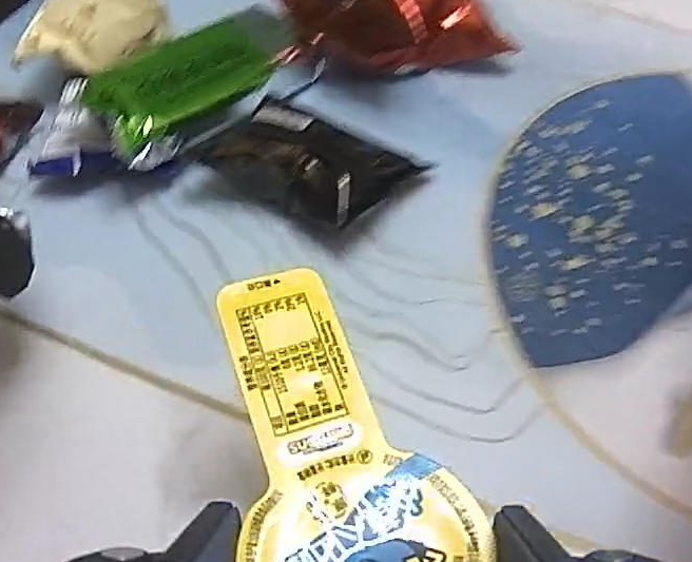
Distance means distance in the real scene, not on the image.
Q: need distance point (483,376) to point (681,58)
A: 22.2 cm
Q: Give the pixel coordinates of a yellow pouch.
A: (356,539)
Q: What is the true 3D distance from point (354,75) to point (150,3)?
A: 10.0 cm
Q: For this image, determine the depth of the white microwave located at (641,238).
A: Can't see any white microwave
